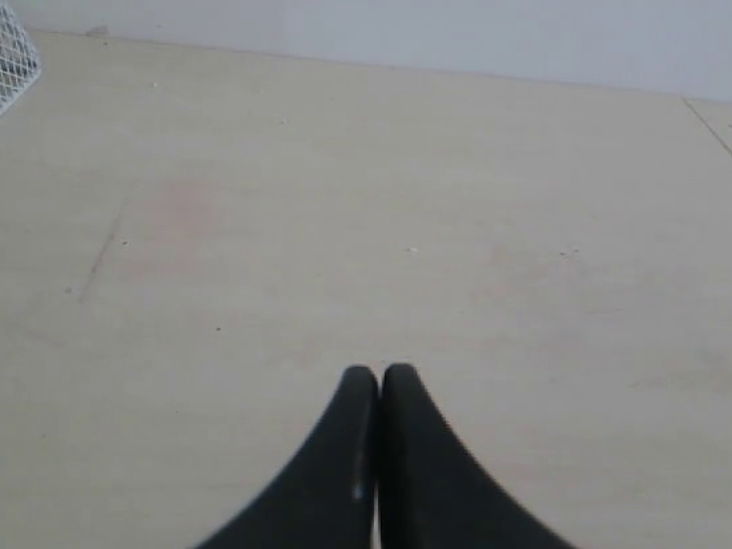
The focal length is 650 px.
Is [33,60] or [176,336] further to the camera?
[33,60]

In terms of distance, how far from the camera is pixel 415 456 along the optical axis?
0.282 feet

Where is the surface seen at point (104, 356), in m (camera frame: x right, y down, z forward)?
(-0.130, 0.041, 0.336)

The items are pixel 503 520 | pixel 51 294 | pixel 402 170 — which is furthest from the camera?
pixel 402 170

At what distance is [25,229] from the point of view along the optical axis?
15.93 inches

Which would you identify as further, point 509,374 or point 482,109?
point 482,109

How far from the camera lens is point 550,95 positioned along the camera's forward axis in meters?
0.64

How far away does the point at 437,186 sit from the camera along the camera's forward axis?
0.49 meters

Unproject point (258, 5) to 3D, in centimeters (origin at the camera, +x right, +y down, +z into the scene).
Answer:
(-10.1, -25.5, 61.5)

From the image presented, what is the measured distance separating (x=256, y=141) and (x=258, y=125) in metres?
0.03

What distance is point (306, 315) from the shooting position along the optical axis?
37.0cm

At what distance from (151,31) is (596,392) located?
1.742ft

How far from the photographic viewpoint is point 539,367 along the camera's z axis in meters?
0.36

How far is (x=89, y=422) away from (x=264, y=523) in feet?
0.87

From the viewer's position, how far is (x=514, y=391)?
34.2 centimetres

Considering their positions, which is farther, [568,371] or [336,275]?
[336,275]

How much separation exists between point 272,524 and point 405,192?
0.42 meters

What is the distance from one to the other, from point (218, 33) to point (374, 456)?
2.036ft

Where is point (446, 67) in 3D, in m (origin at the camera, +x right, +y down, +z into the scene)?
(0.082, -0.211, 0.654)

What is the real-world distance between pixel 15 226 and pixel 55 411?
0.15 metres

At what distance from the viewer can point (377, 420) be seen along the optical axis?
0.316 ft

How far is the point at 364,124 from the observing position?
55.5 centimetres

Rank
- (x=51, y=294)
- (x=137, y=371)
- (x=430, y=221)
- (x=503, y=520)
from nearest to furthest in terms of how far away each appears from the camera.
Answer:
(x=503, y=520), (x=137, y=371), (x=51, y=294), (x=430, y=221)
